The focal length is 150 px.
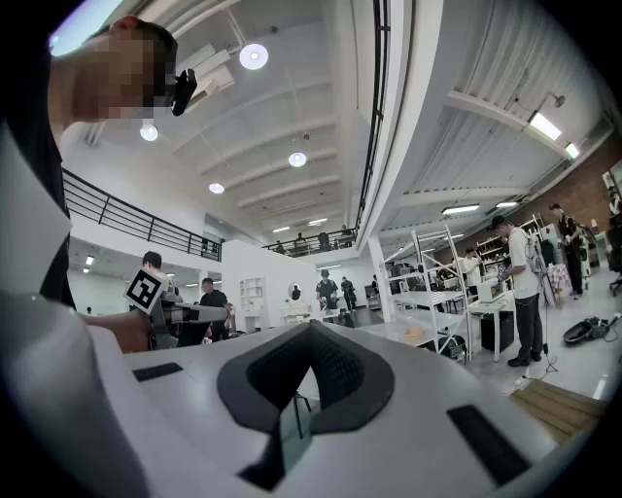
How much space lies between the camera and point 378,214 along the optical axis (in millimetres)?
2656

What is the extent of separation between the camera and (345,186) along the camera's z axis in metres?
5.947

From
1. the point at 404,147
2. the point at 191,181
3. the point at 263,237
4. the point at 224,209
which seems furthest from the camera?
the point at 263,237

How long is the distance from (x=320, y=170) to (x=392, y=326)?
20.967 ft

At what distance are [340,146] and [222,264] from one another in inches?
254.29

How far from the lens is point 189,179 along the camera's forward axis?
4576mm

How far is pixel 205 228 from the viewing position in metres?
5.780

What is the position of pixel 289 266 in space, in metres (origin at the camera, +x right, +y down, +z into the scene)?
(-0.788, 0.575, 5.066)

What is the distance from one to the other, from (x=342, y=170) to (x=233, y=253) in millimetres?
5562

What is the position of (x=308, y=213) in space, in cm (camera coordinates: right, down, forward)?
(-19.3, -230.2, 893.8)

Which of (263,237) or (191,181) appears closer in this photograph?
(191,181)

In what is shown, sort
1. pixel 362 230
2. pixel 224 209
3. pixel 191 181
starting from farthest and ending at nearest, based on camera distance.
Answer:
pixel 224 209 → pixel 191 181 → pixel 362 230

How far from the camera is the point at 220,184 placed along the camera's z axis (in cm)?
446.4

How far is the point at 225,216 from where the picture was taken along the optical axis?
258.45 inches

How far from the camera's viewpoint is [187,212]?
4.515 metres

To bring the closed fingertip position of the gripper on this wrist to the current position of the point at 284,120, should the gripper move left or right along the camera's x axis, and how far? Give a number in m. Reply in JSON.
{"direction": "left", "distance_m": 0.850}

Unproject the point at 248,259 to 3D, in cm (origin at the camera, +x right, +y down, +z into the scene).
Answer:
(-242.3, 33.0, 535.1)

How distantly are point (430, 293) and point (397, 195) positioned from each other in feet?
4.885

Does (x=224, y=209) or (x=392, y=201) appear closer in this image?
(x=392, y=201)

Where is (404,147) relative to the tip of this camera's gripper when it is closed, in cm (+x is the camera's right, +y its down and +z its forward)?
(100.1, -115.7, 111.5)

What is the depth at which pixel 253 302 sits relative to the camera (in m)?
4.796

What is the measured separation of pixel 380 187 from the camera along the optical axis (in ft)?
7.266

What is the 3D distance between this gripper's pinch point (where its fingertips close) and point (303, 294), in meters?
4.845

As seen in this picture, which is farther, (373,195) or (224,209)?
(224,209)

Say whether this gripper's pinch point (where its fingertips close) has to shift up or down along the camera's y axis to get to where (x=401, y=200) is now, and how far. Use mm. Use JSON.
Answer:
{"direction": "up", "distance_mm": 990}

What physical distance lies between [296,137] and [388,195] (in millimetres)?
4239

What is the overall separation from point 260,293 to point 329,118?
630.2 cm
